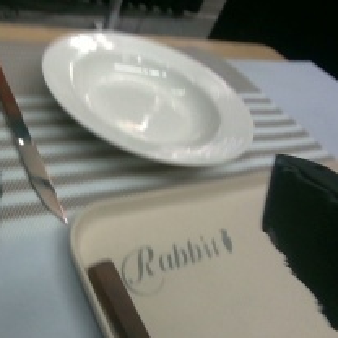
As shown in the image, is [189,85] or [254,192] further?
[189,85]

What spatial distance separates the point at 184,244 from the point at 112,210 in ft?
0.19

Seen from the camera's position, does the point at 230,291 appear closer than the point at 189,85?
Yes

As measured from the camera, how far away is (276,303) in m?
0.26

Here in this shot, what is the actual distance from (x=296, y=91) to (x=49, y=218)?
1.528 feet

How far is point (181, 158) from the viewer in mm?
284

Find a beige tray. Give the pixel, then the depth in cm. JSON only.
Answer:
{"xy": [208, 291], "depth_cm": 24.5}

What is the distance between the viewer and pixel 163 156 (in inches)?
10.91

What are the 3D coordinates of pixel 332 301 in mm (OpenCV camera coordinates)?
(34, 28, 84)

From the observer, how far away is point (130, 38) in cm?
41.1

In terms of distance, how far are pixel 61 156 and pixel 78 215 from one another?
2.75 inches

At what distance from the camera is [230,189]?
32.7cm

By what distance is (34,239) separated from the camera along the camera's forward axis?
8.56 inches

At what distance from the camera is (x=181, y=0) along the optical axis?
259.3cm

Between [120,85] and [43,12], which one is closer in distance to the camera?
[120,85]

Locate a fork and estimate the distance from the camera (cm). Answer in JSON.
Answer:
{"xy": [120, 309], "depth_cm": 20.5}

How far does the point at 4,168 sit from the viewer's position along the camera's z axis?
0.24 metres

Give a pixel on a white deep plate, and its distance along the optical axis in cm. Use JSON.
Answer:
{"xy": [145, 96], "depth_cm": 38.4}

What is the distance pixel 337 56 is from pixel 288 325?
1.09 metres

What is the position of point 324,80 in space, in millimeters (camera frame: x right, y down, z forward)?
(261, -153, 667)

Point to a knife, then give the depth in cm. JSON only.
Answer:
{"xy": [23, 139], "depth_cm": 26.9}
